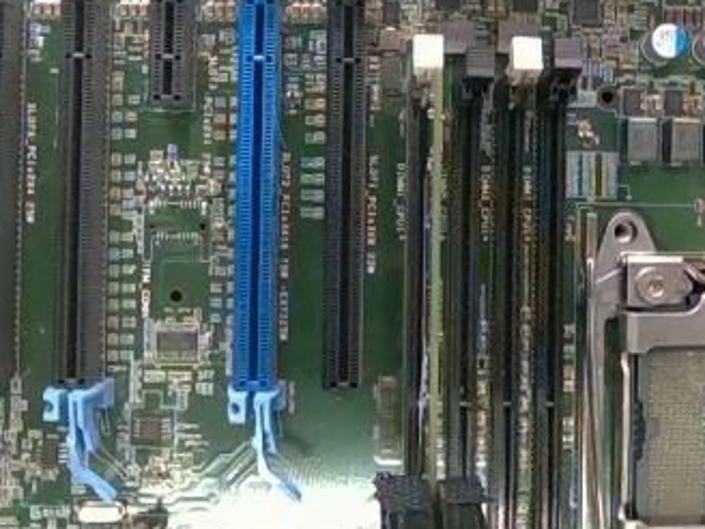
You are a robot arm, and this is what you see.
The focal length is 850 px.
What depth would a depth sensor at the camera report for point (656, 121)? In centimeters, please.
19.8 centimetres

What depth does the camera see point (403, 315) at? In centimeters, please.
20.4 centimetres

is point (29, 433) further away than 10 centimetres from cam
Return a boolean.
true

